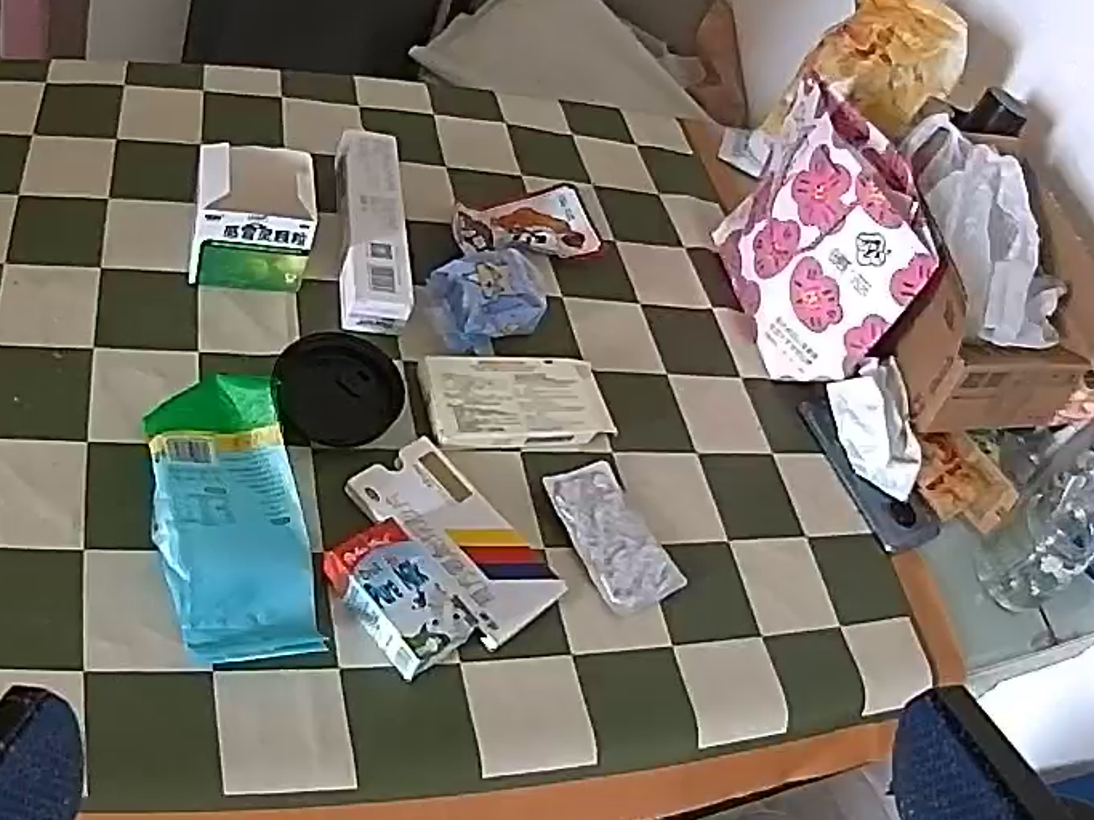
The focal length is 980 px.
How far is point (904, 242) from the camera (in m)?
0.716
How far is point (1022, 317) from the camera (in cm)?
72.8
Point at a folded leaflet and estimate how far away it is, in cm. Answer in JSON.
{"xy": [516, 399], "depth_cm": 73.0}
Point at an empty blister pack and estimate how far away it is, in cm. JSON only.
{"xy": [612, 538], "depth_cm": 67.6}
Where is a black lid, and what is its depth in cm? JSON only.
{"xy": [338, 388], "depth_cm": 68.1}
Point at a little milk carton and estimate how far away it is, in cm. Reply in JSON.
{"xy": [404, 591], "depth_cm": 57.2}
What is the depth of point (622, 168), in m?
0.982
